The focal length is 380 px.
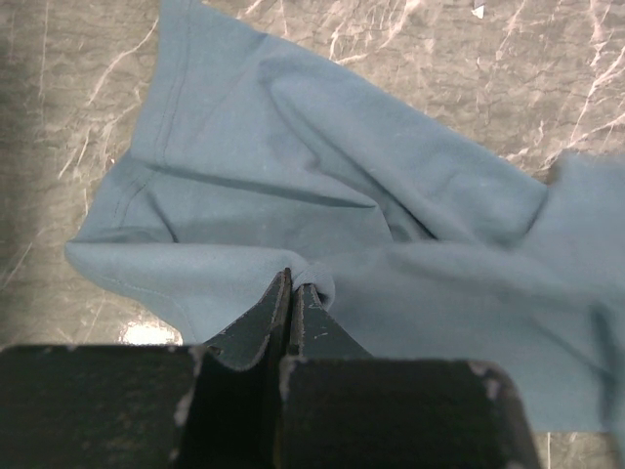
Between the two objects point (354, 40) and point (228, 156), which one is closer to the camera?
point (228, 156)

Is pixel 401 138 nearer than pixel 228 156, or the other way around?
pixel 228 156

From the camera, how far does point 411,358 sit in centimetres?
3.3

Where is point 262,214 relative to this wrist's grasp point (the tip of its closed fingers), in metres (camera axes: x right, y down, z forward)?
(-0.027, -0.033, 0.111)

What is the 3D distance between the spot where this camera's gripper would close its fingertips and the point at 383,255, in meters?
0.122

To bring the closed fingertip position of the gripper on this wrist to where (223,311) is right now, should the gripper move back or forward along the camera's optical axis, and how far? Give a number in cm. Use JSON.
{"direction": "forward", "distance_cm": 8.8}

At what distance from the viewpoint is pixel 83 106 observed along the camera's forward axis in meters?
0.269

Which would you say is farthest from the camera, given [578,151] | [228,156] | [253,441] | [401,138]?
[578,151]

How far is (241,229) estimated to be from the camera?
261 millimetres

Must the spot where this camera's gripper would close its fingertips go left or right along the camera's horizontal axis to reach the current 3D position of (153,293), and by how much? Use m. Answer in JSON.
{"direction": "left", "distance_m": 0.096}

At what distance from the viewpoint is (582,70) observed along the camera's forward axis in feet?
0.944

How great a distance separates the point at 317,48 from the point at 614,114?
23.1 cm

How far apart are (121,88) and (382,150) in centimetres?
19.0

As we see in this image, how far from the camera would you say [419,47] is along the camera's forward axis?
0.282 m

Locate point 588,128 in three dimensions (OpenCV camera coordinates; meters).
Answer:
(0.210, -0.082, 0.286)

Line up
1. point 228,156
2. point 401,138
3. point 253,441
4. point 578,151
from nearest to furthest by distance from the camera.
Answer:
point 253,441, point 228,156, point 401,138, point 578,151

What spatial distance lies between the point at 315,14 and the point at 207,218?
17.0cm

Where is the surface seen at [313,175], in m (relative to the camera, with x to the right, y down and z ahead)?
(0.002, -0.040, 0.246)

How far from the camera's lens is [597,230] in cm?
26.7

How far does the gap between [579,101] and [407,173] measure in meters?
0.151

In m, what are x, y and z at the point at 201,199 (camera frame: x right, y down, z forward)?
(-0.074, -0.025, 0.260)

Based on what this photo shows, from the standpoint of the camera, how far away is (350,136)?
0.840 feet

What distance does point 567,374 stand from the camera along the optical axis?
0.265 meters

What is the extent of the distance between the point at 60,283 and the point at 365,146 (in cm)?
23.1

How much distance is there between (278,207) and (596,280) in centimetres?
22.1

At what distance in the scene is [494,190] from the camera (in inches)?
10.58

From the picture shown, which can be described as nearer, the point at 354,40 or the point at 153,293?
the point at 153,293
